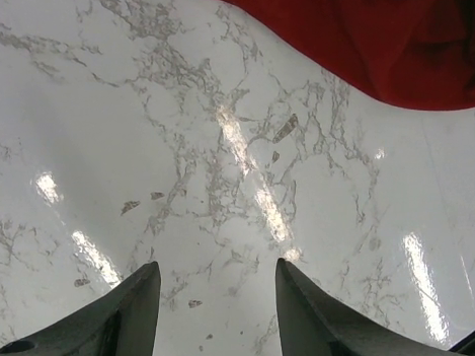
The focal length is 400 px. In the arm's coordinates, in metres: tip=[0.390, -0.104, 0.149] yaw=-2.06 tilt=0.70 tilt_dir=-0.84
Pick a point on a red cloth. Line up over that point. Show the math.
Red cloth: at (424, 43)
Where the gripper would land: (162, 205)
Error right in the picture ≈ 0.194 m
Error up in the picture ≈ 0.114 m
Picture right, in the arm's axes = (cos(yaw), sin(yaw)) = (cos(-2.06), sin(-2.06)) = (-0.470, -0.883)
Picture up, in the arm's axes = (-sin(yaw), cos(yaw)) = (0.883, -0.470)
Move = error right · picture right + error up · picture up = 0.194 · (-0.470, -0.883) + 0.114 · (0.883, -0.470) = (0.009, -0.225) m
Target = tip + move = (0.390, -0.104) + (0.009, -0.225) = (0.399, -0.329) m
Distance to move = √(0.009² + (-0.225)²) = 0.225 m
Lined up before the move (within 0.02 m)? 0.225 ≥ 0.02, so no
